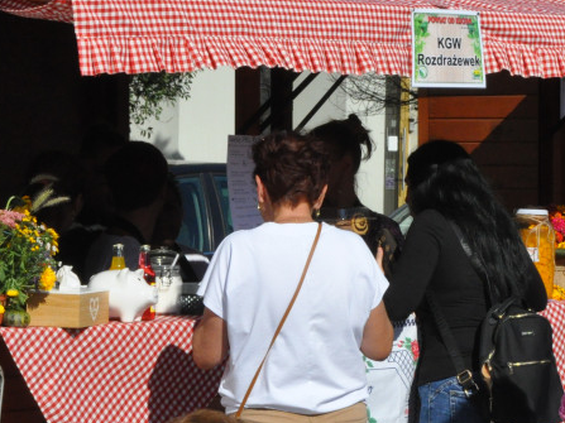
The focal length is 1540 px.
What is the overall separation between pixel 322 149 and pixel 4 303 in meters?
1.28

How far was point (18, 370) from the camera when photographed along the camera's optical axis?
17.4ft

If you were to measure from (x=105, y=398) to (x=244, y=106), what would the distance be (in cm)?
355

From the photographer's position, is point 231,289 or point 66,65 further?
point 66,65

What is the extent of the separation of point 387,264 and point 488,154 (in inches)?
133

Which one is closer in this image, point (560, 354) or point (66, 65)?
point (560, 354)

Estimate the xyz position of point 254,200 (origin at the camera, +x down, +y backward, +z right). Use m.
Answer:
(-0.05, -6.67, -0.12)

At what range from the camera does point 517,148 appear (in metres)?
8.77

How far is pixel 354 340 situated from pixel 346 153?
1274 millimetres

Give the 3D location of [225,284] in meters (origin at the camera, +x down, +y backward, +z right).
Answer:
(0.22, -4.67, -0.17)

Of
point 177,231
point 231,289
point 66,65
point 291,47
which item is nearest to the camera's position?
point 231,289

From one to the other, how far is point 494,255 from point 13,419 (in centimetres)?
176

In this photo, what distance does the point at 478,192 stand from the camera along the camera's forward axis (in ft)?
16.2

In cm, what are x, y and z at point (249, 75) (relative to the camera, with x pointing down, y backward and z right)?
(-75, -853, -18)

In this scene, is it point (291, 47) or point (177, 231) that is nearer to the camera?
point (291, 47)

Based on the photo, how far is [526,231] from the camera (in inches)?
265

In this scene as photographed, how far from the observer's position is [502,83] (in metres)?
8.85

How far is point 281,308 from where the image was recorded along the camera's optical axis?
466 centimetres

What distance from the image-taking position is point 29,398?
542cm

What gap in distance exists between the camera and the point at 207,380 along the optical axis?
5501 millimetres

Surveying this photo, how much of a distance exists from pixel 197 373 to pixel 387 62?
1.35m

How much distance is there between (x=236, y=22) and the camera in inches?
214

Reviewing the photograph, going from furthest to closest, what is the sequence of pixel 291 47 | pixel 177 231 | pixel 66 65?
pixel 66 65 → pixel 177 231 → pixel 291 47
